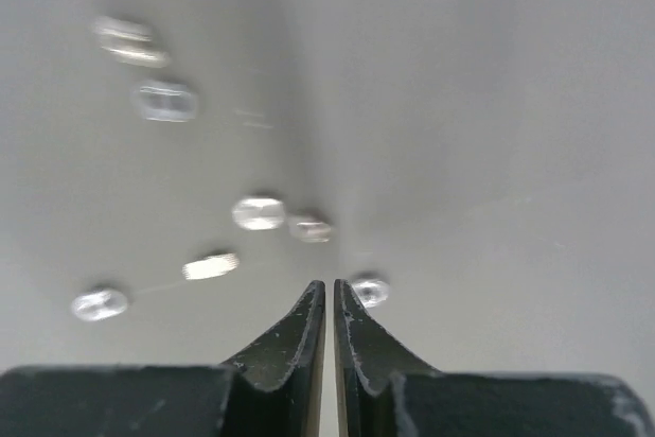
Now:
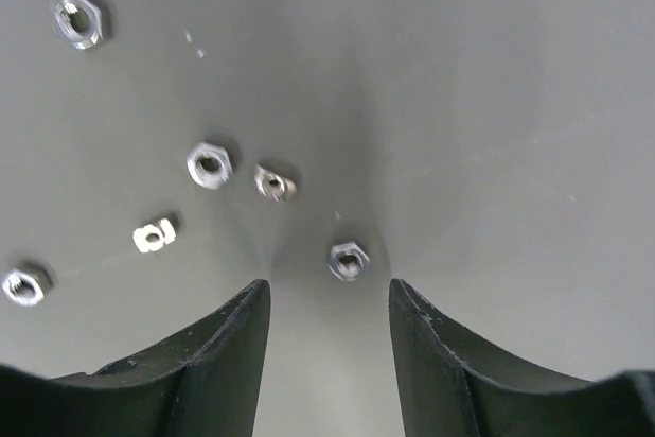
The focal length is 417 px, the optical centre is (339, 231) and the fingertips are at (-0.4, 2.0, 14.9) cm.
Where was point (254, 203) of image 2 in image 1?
[290, 242]
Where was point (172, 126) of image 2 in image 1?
[227, 182]
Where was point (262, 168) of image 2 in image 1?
[297, 216]
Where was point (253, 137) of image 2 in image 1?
[291, 191]
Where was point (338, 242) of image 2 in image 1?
[360, 276]
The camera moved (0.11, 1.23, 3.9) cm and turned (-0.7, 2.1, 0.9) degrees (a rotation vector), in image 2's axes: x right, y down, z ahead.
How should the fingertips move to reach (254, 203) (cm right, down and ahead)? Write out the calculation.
Same point in image 1: (290, 242)
Lens distortion: small
Corrected for the turn = (290, 242) rotated by (0.7, -2.1, -0.9) degrees = (275, 238)
Parallax in y = 238 - 203 = 35 px
Pixels from centre = 238 - 231 = 7 px
Depth = (focal length * move down - pixels from centre * move ahead) / parallax = (417 * 1.23 - 7 * 3.9) / 35 = (512.91 - 27.3) / 35 = 485.61 / 35 = 13.9 cm
Right of the camera = (x - centre x) * depth / focal length = (254 - 339) * 13.9 / 417 = -2.8 cm
Down from the camera = (y - centre y) * depth / focal length = (203 - 231) * 13.9 / 417 = -0.9 cm
Offset = (right, down, depth) - fingertips = (-2.8, -0.9, 13.9) - (-0.4, 2.0, 14.9) = (-2.4, -2.9, -1.0) cm
Is that point where the fingertips would close? no
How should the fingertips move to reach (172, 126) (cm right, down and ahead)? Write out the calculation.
Same point in image 1: (227, 182)
Lens distortion: small
Corrected for the turn = (227, 182) rotated by (0.7, -2.1, -0.9) degrees = (209, 178)
Parallax in y = 178 - 126 = 52 px
Pixels from centre = 178 - 231 = -53 px
Depth = (focal length * move down - pixels from centre * move ahead) / parallax = (417 * 1.23 - (-53) * 3.9) / 52 = (512.91 - (-206.7)) / 52 = 719.61 / 52 = 13.8 cm
Right of the camera = (x - centre x) * depth / focal length = (172 - 339) * 13.8 / 417 = -5.5 cm
Down from the camera = (y - centre y) * depth / focal length = (126 - 231) * 13.8 / 417 = -3.5 cm
Offset = (right, down, depth) - fingertips = (-5.5, -3.5, 13.8) - (-0.4, 2.0, 14.9) = (-5.1, -5.5, -1.1) cm
Is that point where the fingertips would close? no
